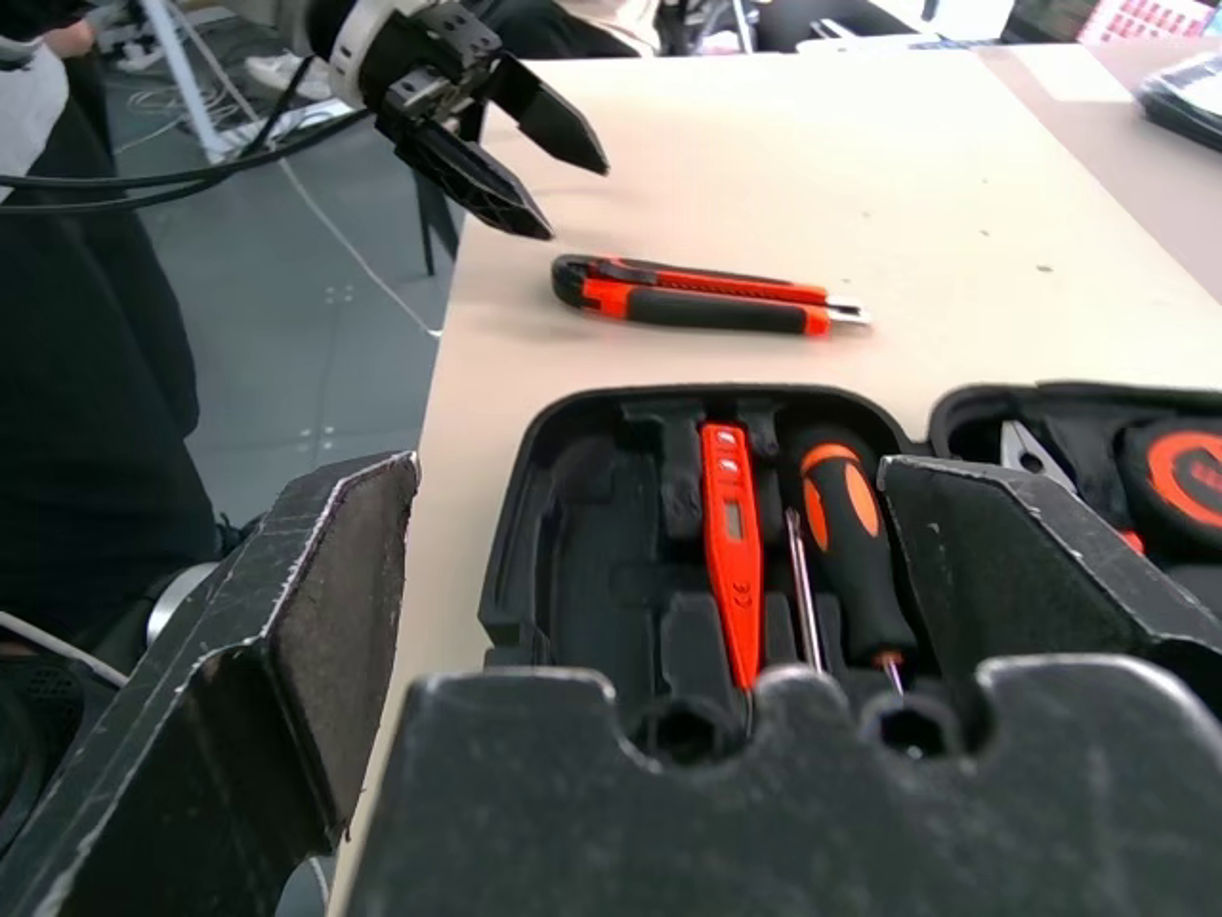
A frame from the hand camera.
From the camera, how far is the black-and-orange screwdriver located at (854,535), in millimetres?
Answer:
248 mm.
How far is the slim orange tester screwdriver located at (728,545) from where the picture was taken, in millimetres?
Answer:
250 mm.
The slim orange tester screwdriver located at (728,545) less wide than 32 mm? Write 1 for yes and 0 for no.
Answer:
1
